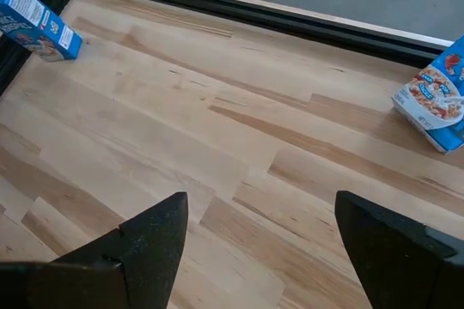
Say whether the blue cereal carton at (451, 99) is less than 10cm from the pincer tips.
nope

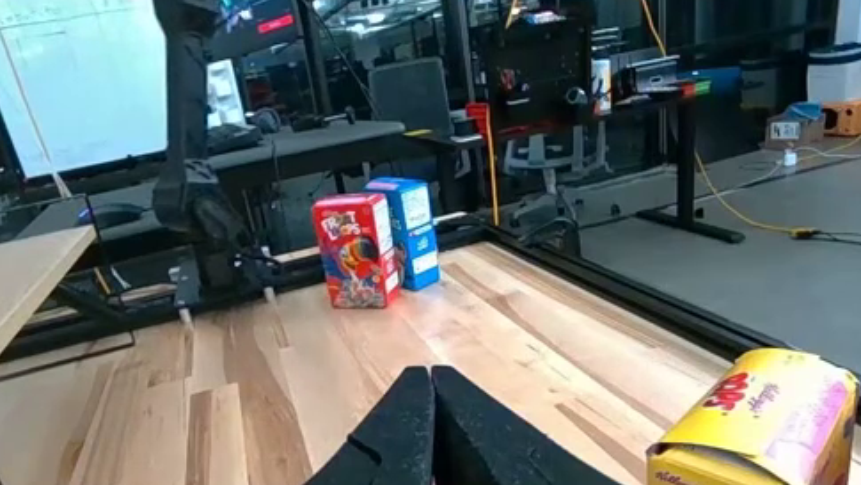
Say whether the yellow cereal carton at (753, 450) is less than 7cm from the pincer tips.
nope

